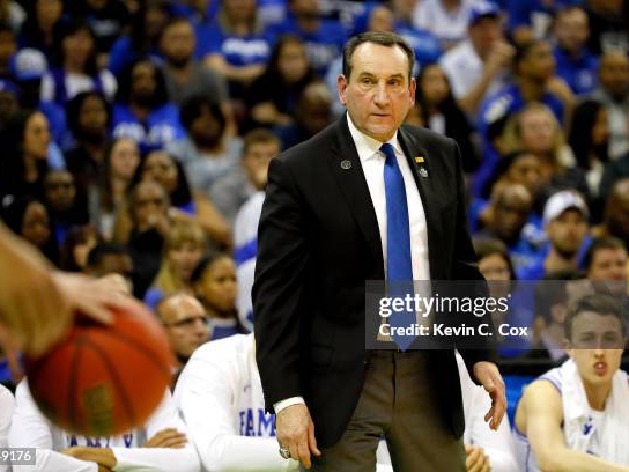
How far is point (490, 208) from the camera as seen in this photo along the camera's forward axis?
18460 mm

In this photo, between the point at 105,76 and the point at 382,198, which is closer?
the point at 382,198

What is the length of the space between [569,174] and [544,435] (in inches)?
354

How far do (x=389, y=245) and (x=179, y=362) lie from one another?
5405 mm

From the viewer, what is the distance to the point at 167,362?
19.9 ft

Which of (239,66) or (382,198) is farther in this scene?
(239,66)

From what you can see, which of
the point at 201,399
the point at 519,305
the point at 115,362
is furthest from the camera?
the point at 519,305

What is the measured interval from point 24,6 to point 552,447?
1026cm

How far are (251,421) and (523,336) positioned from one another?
224cm

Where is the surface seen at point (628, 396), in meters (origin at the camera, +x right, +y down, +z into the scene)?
(1.40, 0.71, 11.47)

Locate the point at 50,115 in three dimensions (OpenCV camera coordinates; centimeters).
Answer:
(-194, -89, 1888)

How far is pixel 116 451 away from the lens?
1063cm

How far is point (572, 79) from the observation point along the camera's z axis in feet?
79.2

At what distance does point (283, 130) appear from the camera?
65.4ft

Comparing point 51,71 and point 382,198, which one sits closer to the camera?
point 382,198

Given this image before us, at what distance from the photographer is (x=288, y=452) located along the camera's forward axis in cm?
761

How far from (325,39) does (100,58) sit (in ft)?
11.2

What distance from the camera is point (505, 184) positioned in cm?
1923

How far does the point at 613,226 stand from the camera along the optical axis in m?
18.1

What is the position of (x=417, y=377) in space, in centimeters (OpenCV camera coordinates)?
(32, 43, 787)

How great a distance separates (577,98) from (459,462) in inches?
608

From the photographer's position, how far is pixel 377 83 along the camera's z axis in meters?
7.86

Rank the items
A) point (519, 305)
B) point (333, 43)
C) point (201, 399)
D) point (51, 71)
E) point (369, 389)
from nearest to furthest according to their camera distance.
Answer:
point (369, 389)
point (201, 399)
point (519, 305)
point (51, 71)
point (333, 43)
